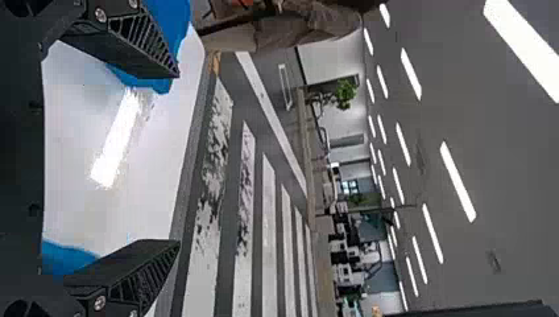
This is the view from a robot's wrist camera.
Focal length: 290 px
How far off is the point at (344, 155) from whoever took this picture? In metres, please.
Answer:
11.040 metres
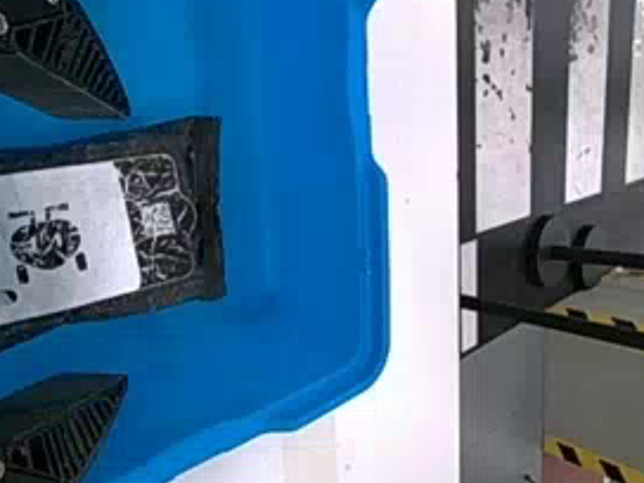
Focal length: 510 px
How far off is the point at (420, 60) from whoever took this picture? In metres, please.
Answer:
0.397 metres
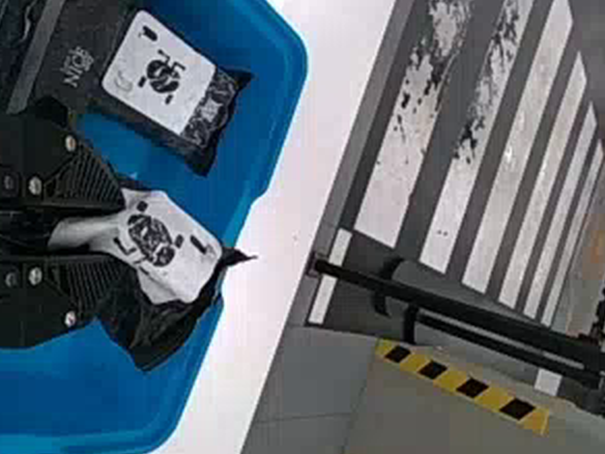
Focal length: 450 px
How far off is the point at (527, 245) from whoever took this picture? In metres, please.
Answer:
4.165 metres
